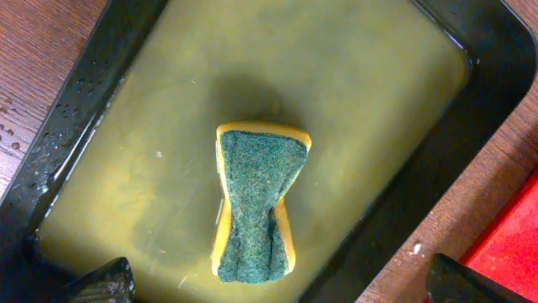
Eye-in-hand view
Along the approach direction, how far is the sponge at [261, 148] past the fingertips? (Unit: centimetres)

7.8 cm from the fingertips.

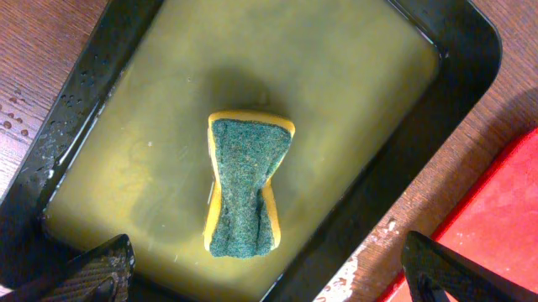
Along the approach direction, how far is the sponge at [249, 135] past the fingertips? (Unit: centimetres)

7.9 cm from the fingertips.

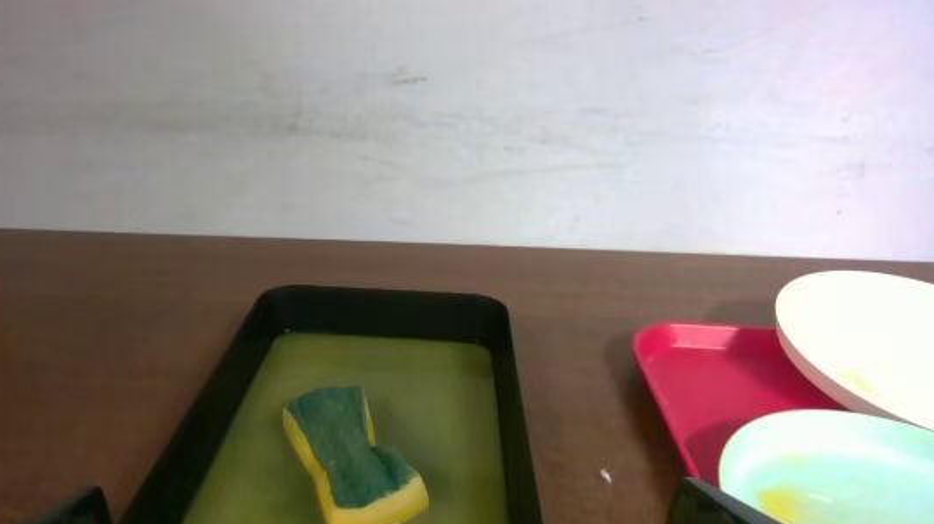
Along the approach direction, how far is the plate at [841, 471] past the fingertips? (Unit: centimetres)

18.4 cm from the fingertips.

